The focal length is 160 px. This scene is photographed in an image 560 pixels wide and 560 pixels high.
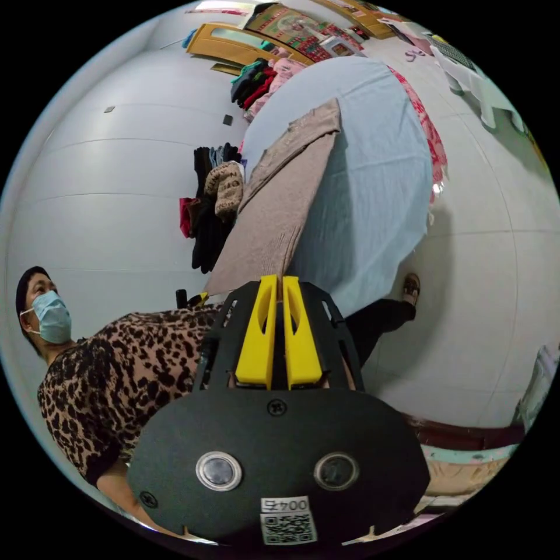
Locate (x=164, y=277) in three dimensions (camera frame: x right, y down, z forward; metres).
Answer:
(-0.774, -0.036, 0.919)

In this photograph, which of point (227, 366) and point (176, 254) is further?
point (176, 254)

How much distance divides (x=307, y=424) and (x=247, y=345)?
1.67 inches

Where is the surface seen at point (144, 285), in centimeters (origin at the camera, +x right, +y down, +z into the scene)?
(-89.7, 1.4, 84.2)

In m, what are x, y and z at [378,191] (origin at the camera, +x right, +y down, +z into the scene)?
(0.169, -0.158, 0.223)

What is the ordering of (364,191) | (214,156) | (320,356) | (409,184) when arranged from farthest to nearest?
(214,156) → (364,191) → (409,184) → (320,356)

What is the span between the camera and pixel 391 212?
0.690ft

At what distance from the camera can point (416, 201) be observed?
0.18 meters

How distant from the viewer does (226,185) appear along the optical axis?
0.69 m

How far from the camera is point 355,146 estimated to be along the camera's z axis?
24.5 centimetres

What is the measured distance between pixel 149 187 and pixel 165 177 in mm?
137

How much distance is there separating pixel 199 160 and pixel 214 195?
0.28 m

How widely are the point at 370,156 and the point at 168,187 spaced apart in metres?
1.25

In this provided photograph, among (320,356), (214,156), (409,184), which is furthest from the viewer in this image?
(214,156)

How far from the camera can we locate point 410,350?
727mm

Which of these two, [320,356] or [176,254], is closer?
[320,356]

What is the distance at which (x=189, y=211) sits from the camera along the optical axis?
0.78 m

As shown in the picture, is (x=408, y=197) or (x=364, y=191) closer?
(x=408, y=197)

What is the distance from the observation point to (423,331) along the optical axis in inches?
26.64

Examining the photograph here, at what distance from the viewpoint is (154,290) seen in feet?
2.89

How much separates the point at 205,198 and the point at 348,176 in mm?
801

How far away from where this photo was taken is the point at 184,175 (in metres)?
0.93

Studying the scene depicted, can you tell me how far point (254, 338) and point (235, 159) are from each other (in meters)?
1.09
